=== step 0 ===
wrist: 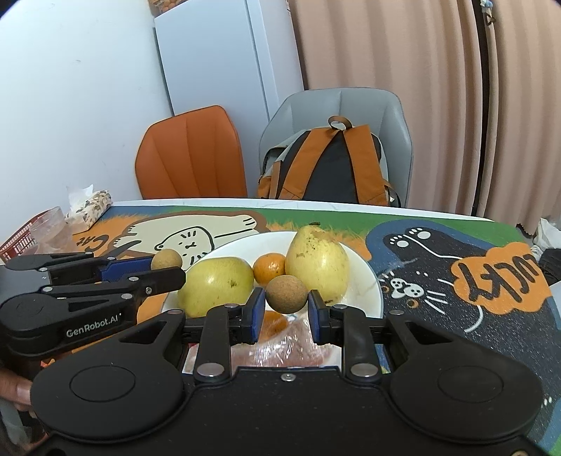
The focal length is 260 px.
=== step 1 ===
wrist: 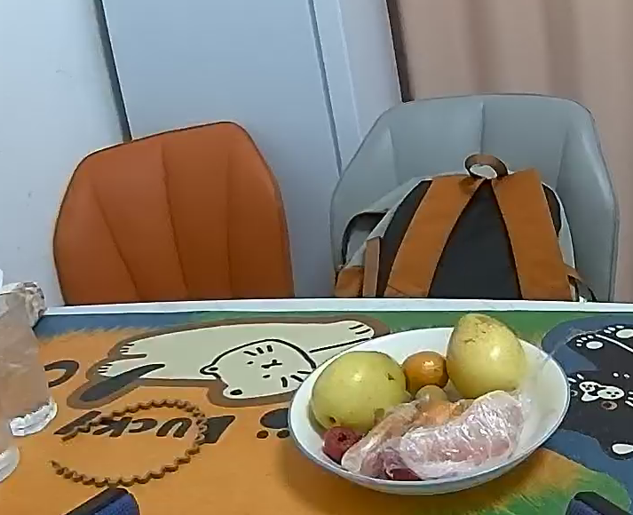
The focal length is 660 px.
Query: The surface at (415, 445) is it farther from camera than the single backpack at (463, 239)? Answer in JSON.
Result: {"result": false}
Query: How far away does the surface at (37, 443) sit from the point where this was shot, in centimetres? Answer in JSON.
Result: {"result_cm": 57.2}
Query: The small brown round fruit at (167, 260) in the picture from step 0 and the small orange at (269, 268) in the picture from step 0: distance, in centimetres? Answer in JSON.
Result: {"result_cm": 10.5}
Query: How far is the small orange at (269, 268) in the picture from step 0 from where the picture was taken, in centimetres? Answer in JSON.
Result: {"result_cm": 26.3}
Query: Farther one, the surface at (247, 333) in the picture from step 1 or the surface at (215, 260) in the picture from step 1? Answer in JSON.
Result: {"result": "surface at (215, 260) in the picture from step 1"}
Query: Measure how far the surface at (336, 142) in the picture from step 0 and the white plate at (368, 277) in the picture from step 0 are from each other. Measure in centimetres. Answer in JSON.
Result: {"result_cm": 51.6}
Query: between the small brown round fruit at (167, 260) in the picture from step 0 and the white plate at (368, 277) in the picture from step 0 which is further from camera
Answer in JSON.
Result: {"result": "white plate"}
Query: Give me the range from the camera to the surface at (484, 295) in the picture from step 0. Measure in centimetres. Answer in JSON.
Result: {"result_cm": 22.0}
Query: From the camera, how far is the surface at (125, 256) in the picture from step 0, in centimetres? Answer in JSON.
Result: {"result_cm": 39.4}
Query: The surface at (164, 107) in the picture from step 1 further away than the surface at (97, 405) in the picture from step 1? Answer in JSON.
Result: {"result": true}
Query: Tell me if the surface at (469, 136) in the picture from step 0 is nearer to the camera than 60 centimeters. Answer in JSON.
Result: {"result": false}
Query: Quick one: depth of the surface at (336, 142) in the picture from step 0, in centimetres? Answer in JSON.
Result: {"result_cm": 66.0}
